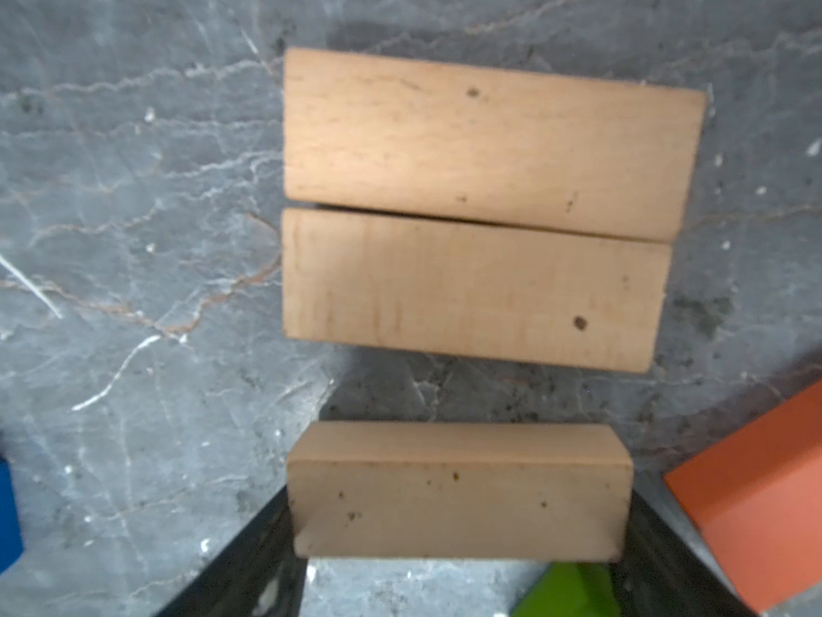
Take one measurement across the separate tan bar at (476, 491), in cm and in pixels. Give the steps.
Actual size ~ 7.4 cm
Opposite edges: (287, 489), (630, 493)
Apparent size = sqrt((630 - 287)**2 + (493 - 489)**2) = 343 px
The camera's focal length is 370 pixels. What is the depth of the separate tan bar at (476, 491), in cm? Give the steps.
Depth = focal length * actual size / apparent size = 370 * 7.4 / 343 = 8.0 cm
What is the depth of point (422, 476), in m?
0.08
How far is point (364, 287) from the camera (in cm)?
7.3
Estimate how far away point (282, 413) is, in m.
0.09
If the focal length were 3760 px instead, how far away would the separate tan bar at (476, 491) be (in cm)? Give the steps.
Depth = focal length * actual size / apparent size = 3760 * 7.4 / 343 = 81.1 cm
